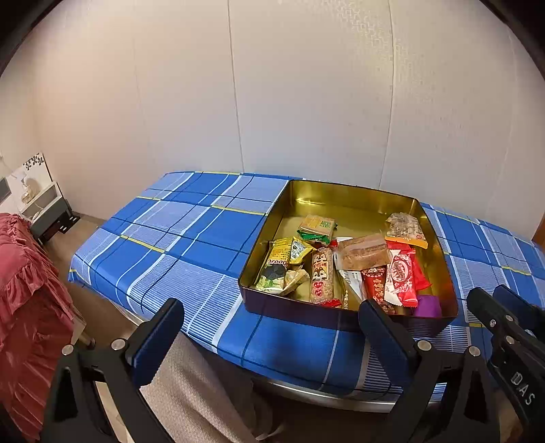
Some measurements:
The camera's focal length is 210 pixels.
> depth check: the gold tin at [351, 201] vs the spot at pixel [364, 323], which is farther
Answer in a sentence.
Checking the gold tin at [351, 201] against the spot at pixel [364, 323], the farther from the camera turns out to be the gold tin at [351, 201].
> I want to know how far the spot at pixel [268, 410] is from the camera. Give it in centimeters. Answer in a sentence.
The spot at pixel [268, 410] has a depth from the camera of 36.0 cm.
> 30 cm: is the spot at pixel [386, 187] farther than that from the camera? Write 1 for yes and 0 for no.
1
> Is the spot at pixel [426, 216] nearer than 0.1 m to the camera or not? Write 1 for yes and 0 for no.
0
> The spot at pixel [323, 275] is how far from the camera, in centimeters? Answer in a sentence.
The depth of the spot at pixel [323, 275] is 25.6 cm.
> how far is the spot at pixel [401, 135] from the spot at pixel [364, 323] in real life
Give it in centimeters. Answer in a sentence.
The Euclidean distance from the spot at pixel [364, 323] to the spot at pixel [401, 135] measures 48.8 cm.
